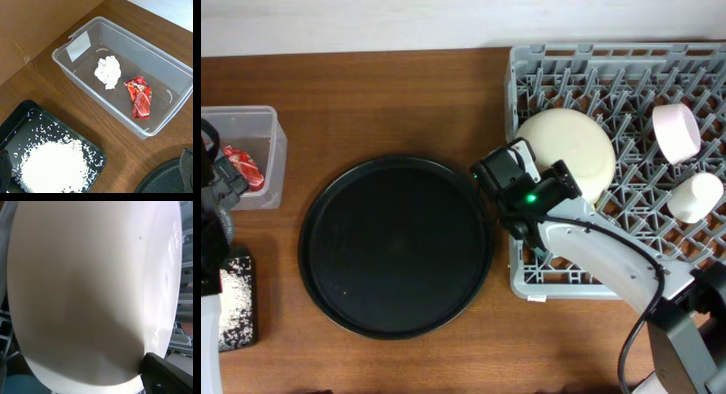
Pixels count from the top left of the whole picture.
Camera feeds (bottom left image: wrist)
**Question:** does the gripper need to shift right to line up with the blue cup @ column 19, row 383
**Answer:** no

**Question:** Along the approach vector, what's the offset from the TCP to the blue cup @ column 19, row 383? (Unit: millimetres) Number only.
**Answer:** 42

